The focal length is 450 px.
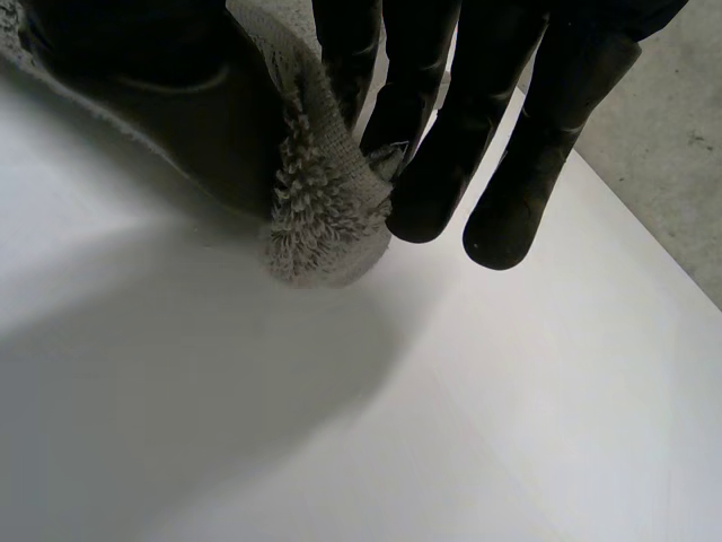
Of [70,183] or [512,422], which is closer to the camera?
[70,183]

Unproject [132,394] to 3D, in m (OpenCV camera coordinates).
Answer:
(-0.063, 0.036, 0.123)

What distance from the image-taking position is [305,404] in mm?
150

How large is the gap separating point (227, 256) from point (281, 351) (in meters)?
0.040

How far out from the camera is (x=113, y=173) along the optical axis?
155 mm

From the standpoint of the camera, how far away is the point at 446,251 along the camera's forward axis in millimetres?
247

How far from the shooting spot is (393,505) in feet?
0.486

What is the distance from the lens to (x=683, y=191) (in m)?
0.559

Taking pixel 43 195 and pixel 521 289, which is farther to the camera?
pixel 521 289

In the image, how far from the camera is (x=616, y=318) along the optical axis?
0.331 m

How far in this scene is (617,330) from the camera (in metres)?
0.321

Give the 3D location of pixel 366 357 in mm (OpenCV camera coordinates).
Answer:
(4, 35, 174)

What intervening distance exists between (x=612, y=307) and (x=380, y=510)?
27.5 cm

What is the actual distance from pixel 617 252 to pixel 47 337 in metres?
0.461

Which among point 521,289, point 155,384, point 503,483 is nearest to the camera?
point 155,384

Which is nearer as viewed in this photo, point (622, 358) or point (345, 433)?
point (345, 433)

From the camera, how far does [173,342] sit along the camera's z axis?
137 millimetres

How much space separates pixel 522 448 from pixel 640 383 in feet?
0.512

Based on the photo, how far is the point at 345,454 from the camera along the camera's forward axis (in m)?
0.149

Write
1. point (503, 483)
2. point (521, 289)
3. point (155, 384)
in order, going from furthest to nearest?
point (521, 289) → point (503, 483) → point (155, 384)

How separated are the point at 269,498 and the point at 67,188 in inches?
4.59

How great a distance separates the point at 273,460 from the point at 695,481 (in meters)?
0.274

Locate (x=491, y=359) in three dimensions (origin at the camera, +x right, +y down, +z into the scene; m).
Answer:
(0.066, 0.045, 0.218)
